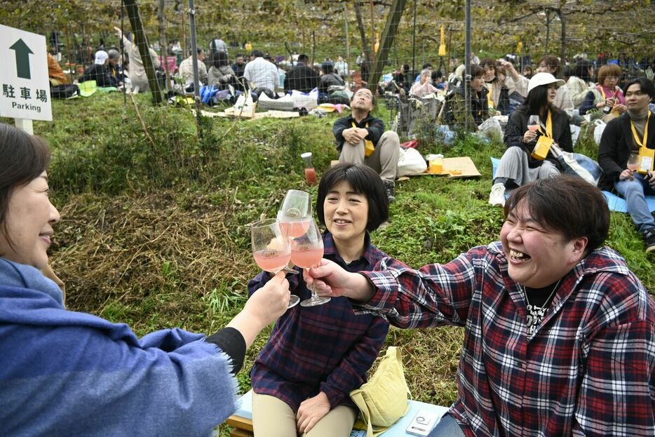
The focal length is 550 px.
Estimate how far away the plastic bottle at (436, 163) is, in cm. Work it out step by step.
Edges: (435, 154), (435, 174)
Physical span ≈ 25.8 cm
Apparent span = 174 − 154 = 20 px
Depth = focal length × physical span / apparent span = 550 × 25.8 / 20 = 709.5 cm
